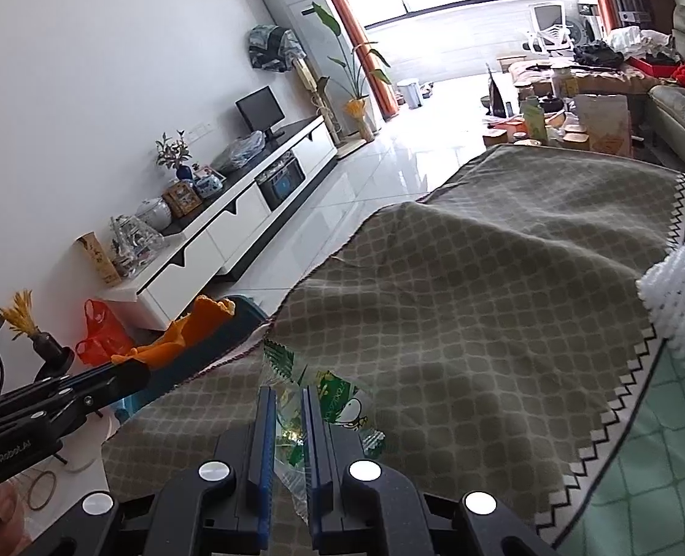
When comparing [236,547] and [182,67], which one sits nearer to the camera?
[236,547]

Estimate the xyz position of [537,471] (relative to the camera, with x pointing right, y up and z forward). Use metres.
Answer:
(0.081, -0.073, 0.121)

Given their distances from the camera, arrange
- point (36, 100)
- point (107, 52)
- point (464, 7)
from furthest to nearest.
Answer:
1. point (464, 7)
2. point (107, 52)
3. point (36, 100)

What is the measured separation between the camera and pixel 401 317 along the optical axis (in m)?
0.225

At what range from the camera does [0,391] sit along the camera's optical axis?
95.8 cm

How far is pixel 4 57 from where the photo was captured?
1047mm

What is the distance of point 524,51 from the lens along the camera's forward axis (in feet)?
10.784

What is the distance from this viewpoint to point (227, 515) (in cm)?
6.1

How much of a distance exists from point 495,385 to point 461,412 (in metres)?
0.020

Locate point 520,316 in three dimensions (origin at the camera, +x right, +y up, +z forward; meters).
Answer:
(0.099, -0.019, 0.191)

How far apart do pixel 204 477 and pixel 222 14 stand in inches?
126.61

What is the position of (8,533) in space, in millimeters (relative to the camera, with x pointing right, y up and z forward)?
(-179, -142, 108)

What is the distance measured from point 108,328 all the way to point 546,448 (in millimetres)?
1725

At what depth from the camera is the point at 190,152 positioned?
2088mm

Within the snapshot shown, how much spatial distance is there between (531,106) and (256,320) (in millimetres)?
1018

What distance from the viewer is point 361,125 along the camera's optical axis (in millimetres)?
3103

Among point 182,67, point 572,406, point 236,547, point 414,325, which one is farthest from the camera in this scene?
point 182,67

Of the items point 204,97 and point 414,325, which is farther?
point 204,97

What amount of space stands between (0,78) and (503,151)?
209.0 centimetres

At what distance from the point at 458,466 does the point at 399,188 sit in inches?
85.57

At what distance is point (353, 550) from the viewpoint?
0.205 feet

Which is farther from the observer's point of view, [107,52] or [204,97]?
[204,97]

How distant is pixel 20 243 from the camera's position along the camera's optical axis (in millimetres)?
1218
